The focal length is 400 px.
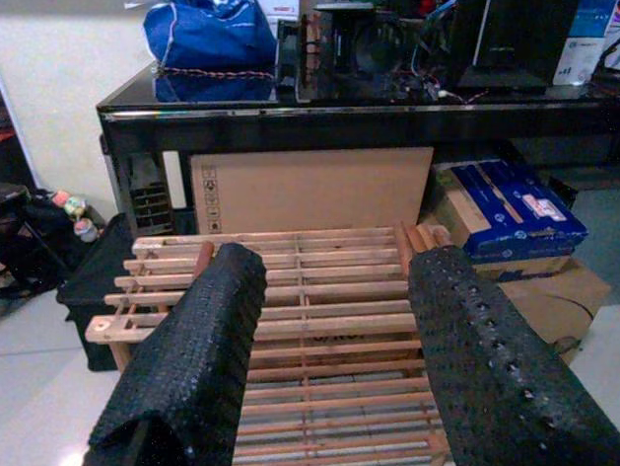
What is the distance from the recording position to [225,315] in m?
0.071

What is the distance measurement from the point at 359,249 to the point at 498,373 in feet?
2.017

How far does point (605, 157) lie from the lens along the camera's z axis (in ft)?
3.391

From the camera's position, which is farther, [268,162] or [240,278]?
[268,162]

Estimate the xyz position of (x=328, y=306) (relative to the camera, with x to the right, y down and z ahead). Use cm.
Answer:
(2.5, 9.8, 53.6)

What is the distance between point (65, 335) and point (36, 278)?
10.23 inches

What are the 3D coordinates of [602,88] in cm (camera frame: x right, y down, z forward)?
(54.8, -27.0, 73.9)

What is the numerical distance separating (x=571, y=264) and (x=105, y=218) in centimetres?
134.7

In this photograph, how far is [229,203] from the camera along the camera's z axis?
27.50 inches

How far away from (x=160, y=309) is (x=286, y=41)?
481 millimetres

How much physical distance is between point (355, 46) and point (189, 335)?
83.3 centimetres

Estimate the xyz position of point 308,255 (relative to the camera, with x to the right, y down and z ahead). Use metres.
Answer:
(-0.004, 0.035, 0.639)

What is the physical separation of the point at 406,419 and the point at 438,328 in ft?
2.742

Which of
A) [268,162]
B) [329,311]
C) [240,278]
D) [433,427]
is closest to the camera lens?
[240,278]

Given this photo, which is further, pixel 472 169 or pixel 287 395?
pixel 472 169

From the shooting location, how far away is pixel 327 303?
1.907ft

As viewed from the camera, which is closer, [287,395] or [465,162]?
[287,395]

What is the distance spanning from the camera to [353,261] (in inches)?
25.29

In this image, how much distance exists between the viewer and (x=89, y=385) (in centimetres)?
91.6

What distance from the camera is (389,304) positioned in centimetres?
54.8

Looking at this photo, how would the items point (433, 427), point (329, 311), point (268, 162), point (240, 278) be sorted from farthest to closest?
point (433, 427)
point (268, 162)
point (329, 311)
point (240, 278)

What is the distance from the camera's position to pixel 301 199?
716mm

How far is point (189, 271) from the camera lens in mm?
625
